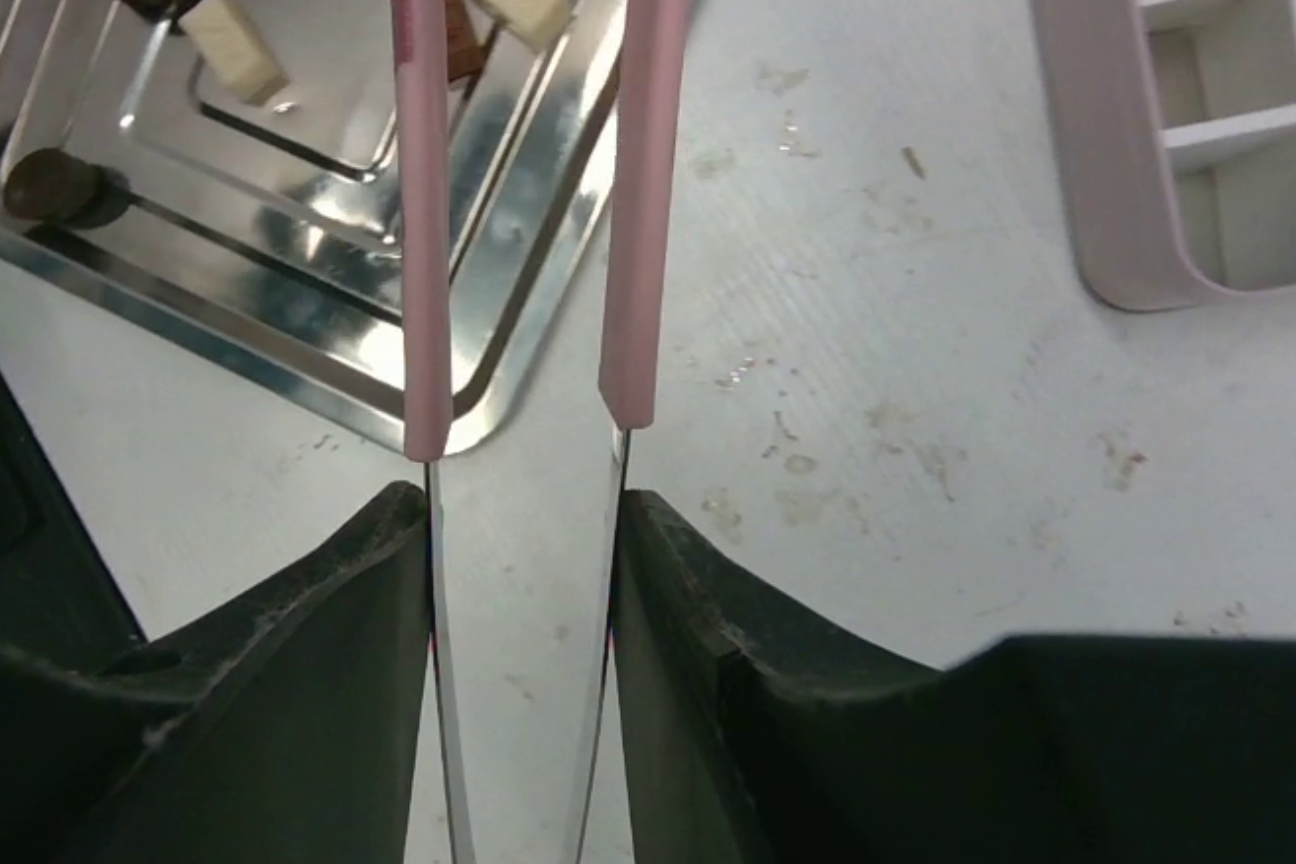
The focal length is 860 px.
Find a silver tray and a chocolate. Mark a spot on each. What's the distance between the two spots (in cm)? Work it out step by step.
Silver tray: at (245, 260), depth ≈ 33.6 cm
Chocolate: at (54, 184), depth ≈ 33.0 cm
Gap across the image ≈ 7.9 cm
Depth gap = 33.6 - 33.0 = 0.6 cm
Straight-line distance = sqrt(gap across the image^2 + depth gap^2) = sqrt(7.9^2 + 0.6^2) = 7.9 cm
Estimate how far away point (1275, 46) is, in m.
0.239
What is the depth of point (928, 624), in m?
0.299
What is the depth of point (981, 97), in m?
0.293
